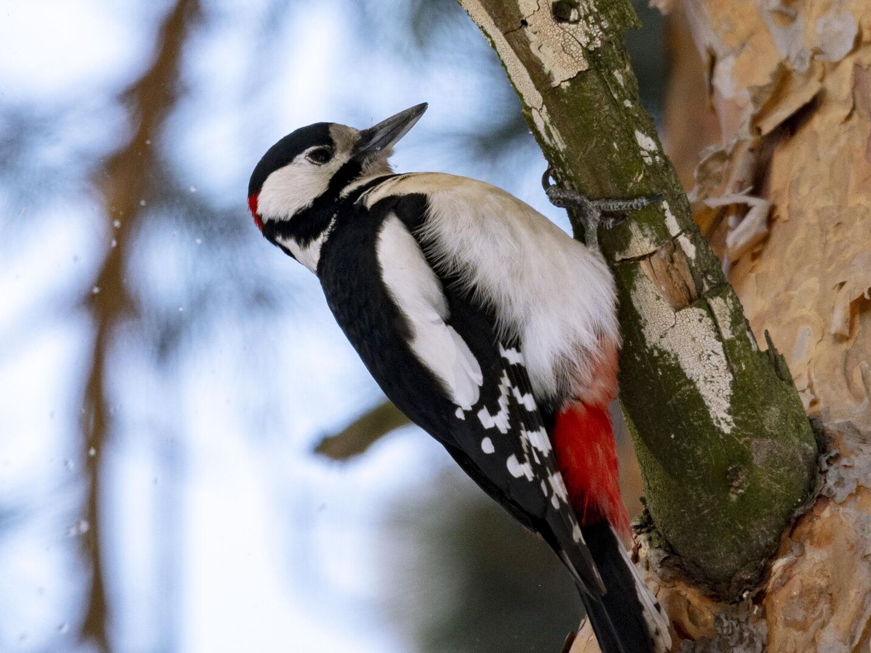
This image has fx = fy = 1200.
Input: I need the width of the great spotted woodpecker at [475, 341]. In inches, please. No need to be exact.
Output: 3 in
Input: Give the depth of the great spotted woodpecker at [475, 341] relative to the camera. In inches, please. No need to be exact.
Output: 15 in
